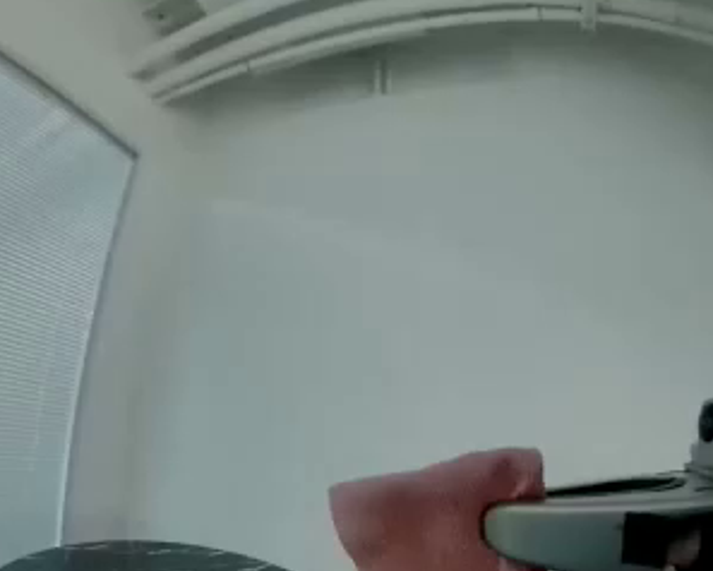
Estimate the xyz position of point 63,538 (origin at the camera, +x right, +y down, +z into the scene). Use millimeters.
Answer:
(-1197, 987, 918)

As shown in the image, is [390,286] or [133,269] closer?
[390,286]

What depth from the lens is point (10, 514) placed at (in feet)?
2.515

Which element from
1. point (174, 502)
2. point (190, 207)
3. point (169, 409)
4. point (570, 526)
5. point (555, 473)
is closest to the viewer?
point (570, 526)

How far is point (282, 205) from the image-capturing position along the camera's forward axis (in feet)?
5.456

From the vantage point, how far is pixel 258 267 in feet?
5.076

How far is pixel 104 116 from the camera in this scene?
4.976 ft

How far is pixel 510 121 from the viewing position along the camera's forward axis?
1539 mm

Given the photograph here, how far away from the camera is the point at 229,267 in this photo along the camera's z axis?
62.96 inches

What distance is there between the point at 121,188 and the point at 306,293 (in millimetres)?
1091

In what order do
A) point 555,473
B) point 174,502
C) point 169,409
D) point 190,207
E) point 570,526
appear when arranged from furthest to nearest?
point 190,207 → point 169,409 → point 174,502 → point 555,473 → point 570,526

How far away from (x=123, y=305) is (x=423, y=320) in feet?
4.319

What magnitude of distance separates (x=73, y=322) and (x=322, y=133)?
1.429 m

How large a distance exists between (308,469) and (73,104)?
1.878 meters

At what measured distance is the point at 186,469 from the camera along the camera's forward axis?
1.222 m

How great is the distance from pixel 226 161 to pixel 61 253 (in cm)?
98.9

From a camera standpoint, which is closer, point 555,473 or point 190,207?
point 555,473

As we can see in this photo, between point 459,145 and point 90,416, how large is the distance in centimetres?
192.0

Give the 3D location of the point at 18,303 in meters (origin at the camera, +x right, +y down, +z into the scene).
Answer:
(-1.255, -0.027, 1.028)

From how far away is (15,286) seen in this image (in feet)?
3.380

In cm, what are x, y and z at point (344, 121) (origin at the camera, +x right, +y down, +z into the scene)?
(-3.5, -78.4, 178.5)

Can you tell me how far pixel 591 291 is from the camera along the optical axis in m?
1.168

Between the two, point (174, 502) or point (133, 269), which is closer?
point (174, 502)
